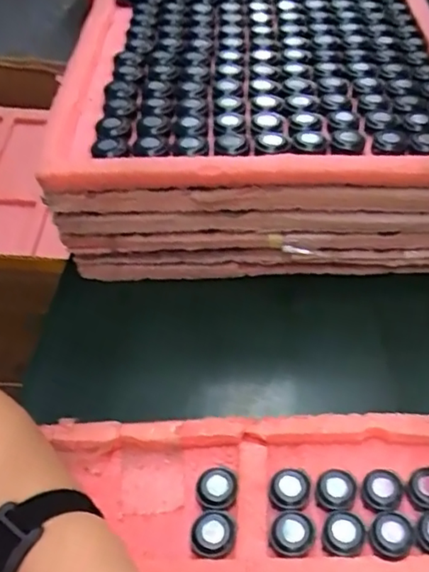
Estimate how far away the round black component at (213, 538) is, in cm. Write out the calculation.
Edges: (213, 511), (213, 559)
Real size: about 3.1 cm
Size in pixels = 559 - 511 = 48 px
Focal length: about 570 px
Distance = focal length * real size / size in pixels = 570 * 3.1 / 48 = 36.8 cm
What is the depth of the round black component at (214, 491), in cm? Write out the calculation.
Edges: (216, 467), (216, 510)
Real size: about 3.0 cm
Size in pixels = 510 - 467 = 43 px
Distance = focal length * real size / size in pixels = 570 * 3.0 / 43 = 39.8 cm
